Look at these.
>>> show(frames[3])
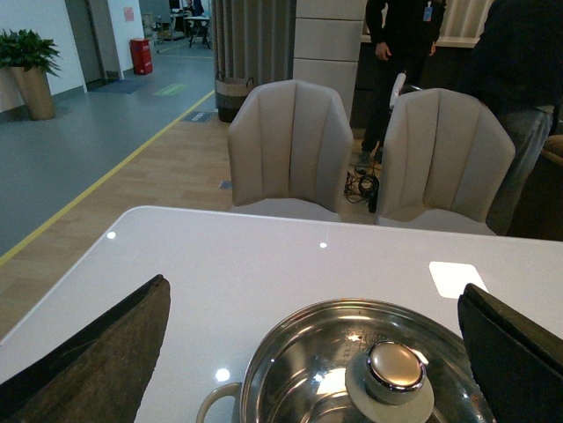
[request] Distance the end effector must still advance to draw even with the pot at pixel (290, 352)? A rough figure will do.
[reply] about 17cm
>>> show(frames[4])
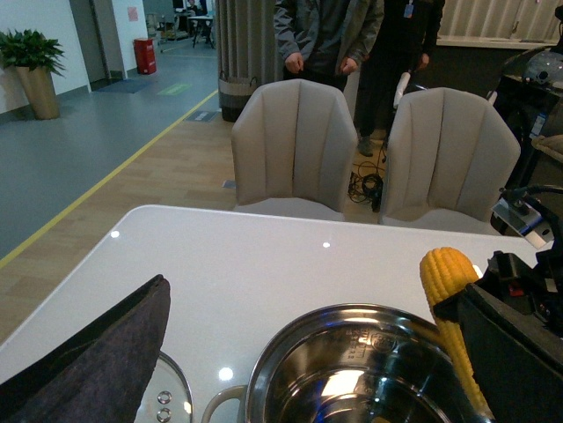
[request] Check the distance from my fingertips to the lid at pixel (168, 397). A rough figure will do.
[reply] about 42cm
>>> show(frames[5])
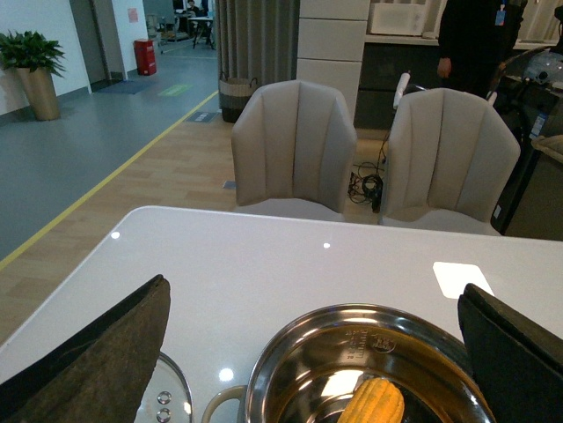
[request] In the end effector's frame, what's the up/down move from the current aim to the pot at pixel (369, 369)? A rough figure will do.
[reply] 29cm down
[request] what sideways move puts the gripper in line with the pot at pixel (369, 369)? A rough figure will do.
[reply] 10cm to the right
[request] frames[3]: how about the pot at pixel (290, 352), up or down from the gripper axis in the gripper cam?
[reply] down
